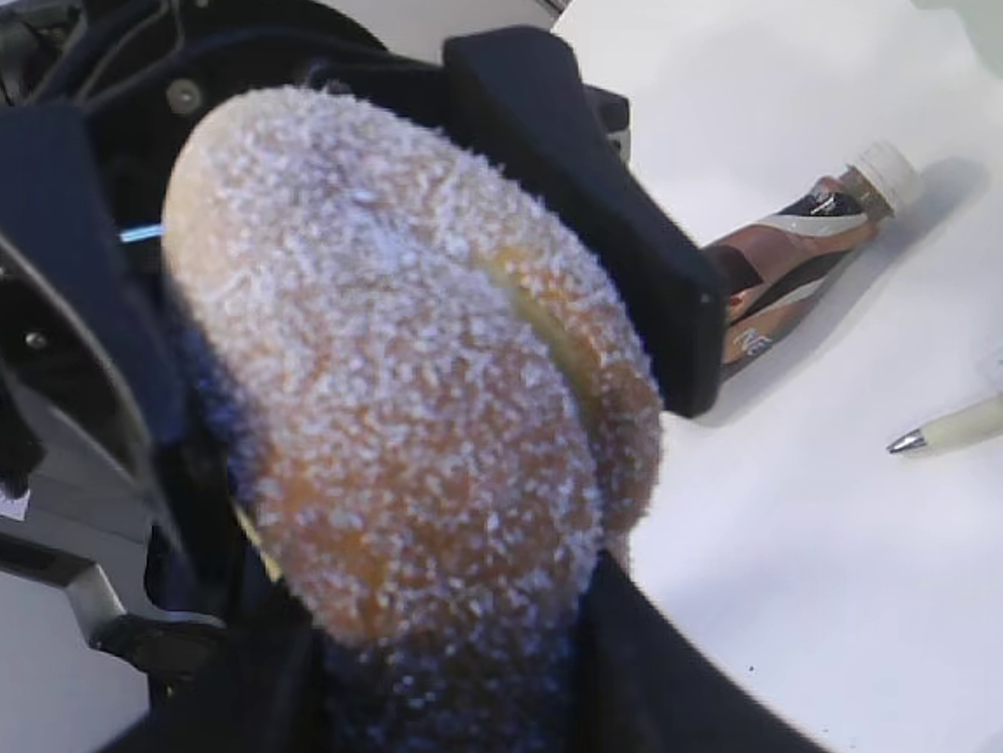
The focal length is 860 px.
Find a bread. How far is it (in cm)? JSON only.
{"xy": [418, 360], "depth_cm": 8.6}
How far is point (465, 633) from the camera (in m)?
0.086
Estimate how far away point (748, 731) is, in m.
0.073
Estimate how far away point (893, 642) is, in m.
0.347
